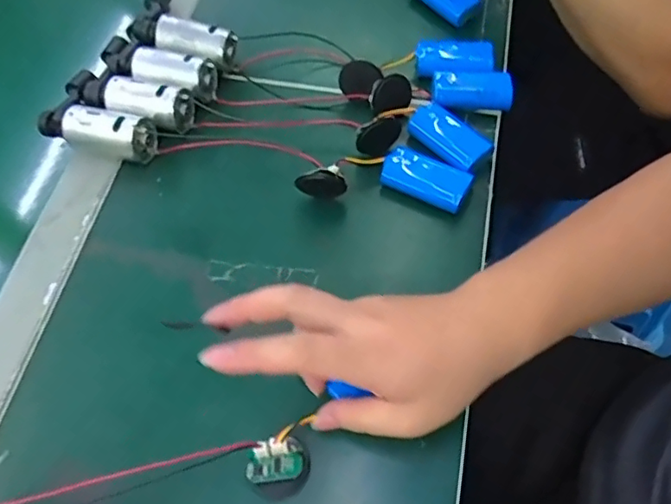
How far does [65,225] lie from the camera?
0.461 m

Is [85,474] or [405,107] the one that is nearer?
[85,474]

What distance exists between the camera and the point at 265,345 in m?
0.290

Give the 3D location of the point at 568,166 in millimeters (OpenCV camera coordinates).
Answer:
(316, -115, 746)

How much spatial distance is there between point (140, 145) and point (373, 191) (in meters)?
0.183

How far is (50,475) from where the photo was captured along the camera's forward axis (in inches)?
14.17

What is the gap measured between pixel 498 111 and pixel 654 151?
0.299m

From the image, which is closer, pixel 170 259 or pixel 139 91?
pixel 170 259

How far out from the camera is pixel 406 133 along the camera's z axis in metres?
0.479

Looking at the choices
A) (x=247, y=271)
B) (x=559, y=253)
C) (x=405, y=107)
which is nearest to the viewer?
(x=559, y=253)

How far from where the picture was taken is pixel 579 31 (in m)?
0.505

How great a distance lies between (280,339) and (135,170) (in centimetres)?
25.5

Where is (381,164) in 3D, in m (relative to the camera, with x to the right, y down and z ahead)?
(0.038, -0.069, 0.453)

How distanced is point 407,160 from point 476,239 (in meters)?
0.083

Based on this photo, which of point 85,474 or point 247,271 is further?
point 247,271

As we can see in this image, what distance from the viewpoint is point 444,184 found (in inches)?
17.37

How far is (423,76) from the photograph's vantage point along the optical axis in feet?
1.649

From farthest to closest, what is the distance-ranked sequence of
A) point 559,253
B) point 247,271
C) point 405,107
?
point 405,107
point 247,271
point 559,253

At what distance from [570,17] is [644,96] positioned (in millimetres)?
100

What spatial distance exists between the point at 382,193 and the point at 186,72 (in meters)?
0.189

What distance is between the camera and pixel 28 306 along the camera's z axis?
16.77 inches

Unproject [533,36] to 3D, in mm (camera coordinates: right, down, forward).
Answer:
(217, -232, 614)

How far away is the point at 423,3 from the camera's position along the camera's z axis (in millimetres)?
556
